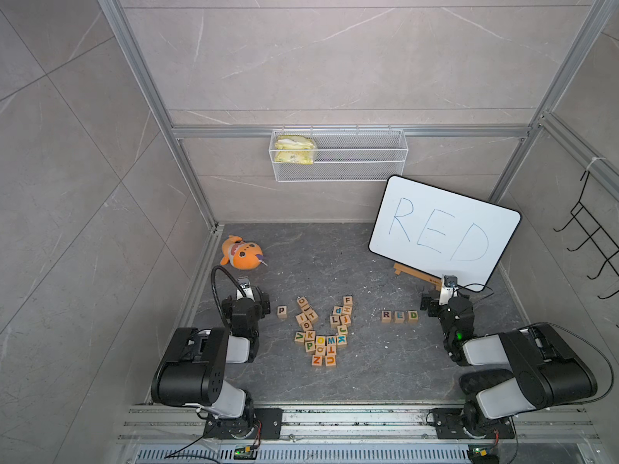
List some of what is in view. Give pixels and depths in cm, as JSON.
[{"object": "whiteboard with RED written", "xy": [436, 231], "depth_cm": 94.6}, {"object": "white wire mesh basket", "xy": [292, 161], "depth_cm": 88.1}, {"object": "black oval pad", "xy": [473, 382], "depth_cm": 78.7}, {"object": "wooden block green V", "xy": [299, 336], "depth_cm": 88.1}, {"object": "orange plush toy", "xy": [240, 254], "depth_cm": 101.4}, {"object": "wooden easel stand", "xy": [399, 268], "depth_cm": 103.5}]
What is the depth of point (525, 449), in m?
0.719
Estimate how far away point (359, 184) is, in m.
1.119
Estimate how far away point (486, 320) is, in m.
0.958
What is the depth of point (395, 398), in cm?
79.5
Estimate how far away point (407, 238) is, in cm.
99.5
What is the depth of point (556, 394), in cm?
43.9
